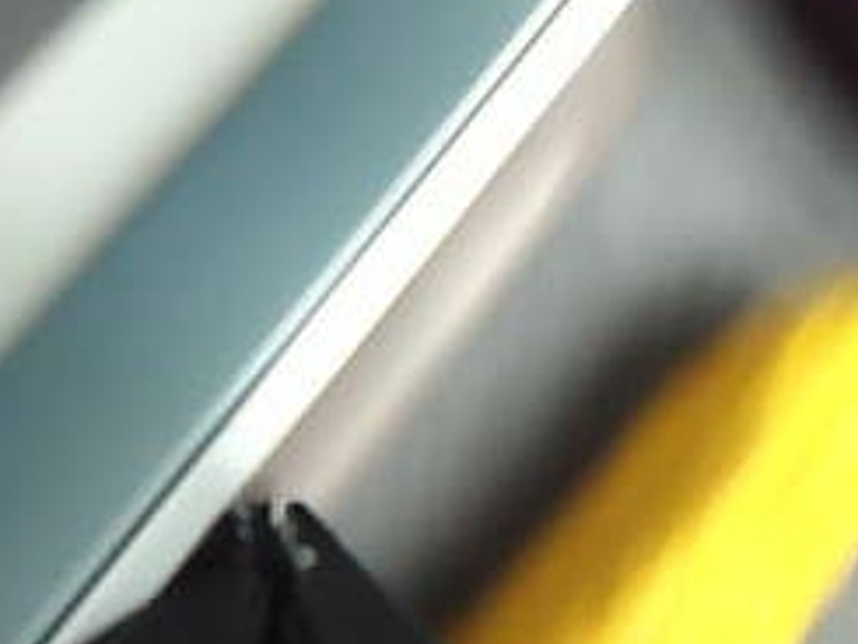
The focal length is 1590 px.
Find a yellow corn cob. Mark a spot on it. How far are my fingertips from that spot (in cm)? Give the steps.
Where the fingertips would meet: pixel (283, 618), depth ≈ 12.3 cm
Yellow corn cob: pixel (646, 628), depth ≈ 24.0 cm
Forward = object depth - fingertip depth = 24.0 - 12.3 = 11.7 cm
Right of the fingertips ≈ 5.6 cm
Down from the fingertips ≈ 3.0 cm
Distance = sqrt(forward^2 + right^2 + down^2) = sqrt(11.7^2 + 5.6^2 + 3.0^2) = 13.3 cm
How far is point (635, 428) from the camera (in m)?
0.275
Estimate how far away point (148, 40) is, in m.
0.172
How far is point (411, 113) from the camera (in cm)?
14.2
